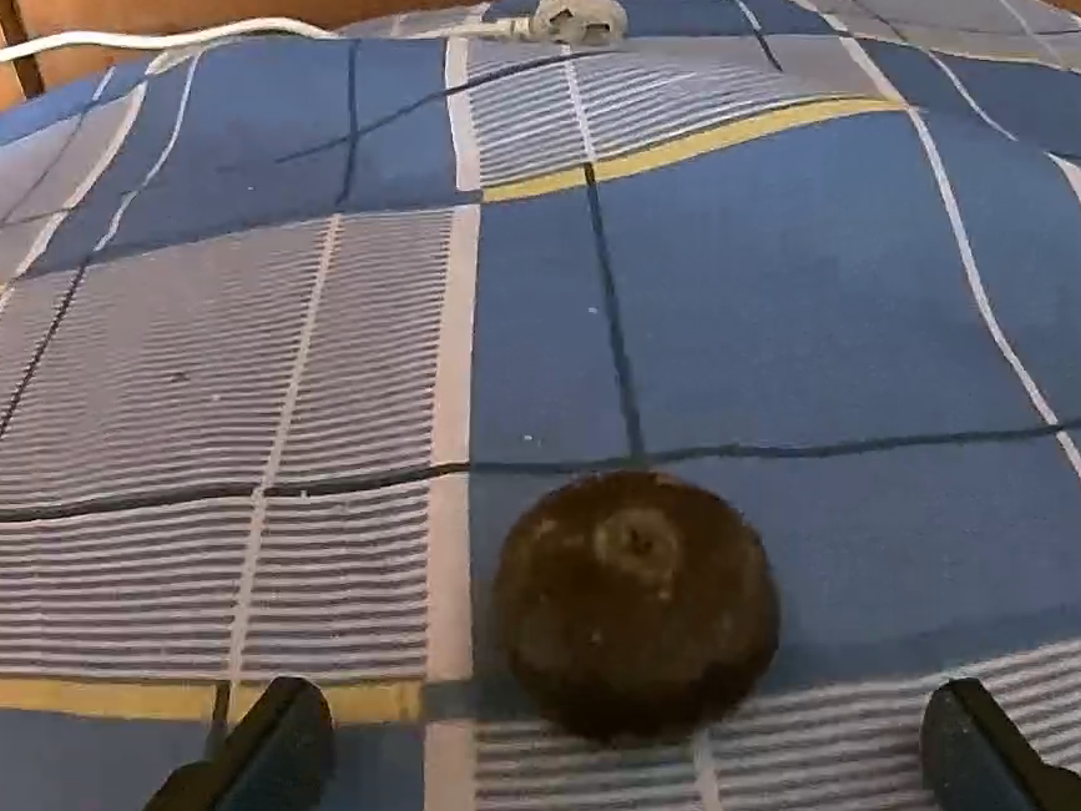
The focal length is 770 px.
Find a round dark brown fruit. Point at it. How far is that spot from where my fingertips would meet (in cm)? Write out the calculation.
Where the fingertips would meet: at (629, 674), depth ~ 12.9 cm
Round dark brown fruit: at (636, 597), depth ~ 10.2 cm
Forward = object depth - fingertip depth = 10.2 - 12.9 = -2.7 cm
Right of the fingertips ~ 0.1 cm
Down from the fingertips ~ -1.8 cm
Total distance = sqrt(forward**2 + right**2 + down**2) = sqrt((-2.7)**2 + 0.1**2 + (-1.8)**2) = 3.2 cm
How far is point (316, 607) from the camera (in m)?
0.126
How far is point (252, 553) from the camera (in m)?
0.134
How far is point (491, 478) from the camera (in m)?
0.145
